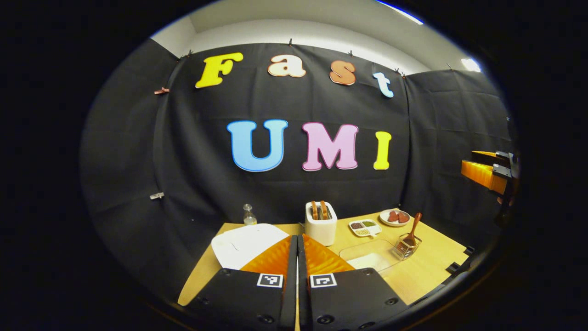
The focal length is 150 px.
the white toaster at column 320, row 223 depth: 53.1 cm.
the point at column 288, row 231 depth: 73.1 cm.
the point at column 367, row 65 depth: 75.3 cm.
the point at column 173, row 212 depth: 67.6 cm.
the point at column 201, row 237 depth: 74.2 cm.
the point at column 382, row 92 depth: 79.3 cm.
